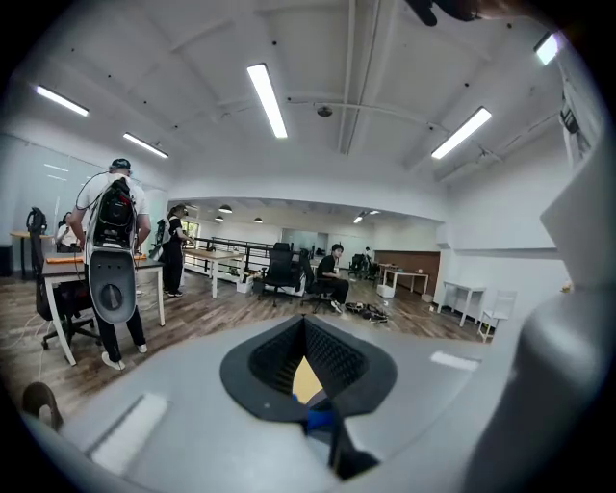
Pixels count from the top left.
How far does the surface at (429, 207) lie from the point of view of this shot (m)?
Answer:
The surface at (429, 207) sits 2.87 m from the camera.
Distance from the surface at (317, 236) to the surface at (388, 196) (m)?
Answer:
The direct distance between the surface at (388, 196) and the surface at (317, 236) works out to 2.84 m.
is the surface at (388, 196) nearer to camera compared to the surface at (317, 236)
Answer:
yes
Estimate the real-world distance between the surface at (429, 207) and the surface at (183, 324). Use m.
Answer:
The vector from the surface at (429, 207) to the surface at (183, 324) has a length of 5.23 m.
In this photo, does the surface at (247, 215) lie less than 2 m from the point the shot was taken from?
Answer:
no
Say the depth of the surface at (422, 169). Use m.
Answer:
Measured from the camera, the surface at (422, 169) is 2.88 m away.
